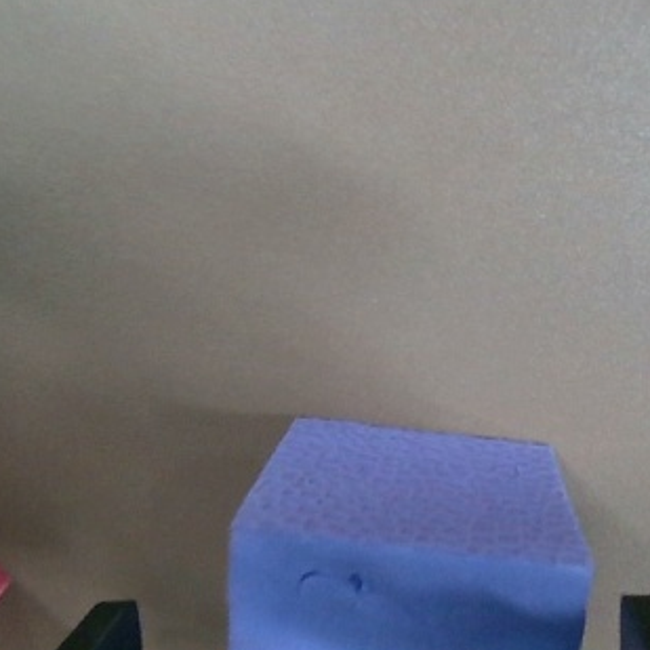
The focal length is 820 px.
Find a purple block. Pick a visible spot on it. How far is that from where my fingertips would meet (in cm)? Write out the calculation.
Where the fingertips would meet: pixel (382, 611), depth ≈ 16.4 cm
Purple block: pixel (411, 564), depth ≈ 12.4 cm
Ahead = object depth - fingertip depth = 12.4 - 16.4 = -4.0 cm
Right of the fingertips ≈ 0.7 cm
Down from the fingertips ≈ -2.2 cm
Straight-line distance = √(ahead² + right² + down²) = √((-4.0)² + 0.7² + (-2.2)²) = 4.6 cm
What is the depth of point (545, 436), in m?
0.18
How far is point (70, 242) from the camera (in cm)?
17.9
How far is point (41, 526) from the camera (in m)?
0.19
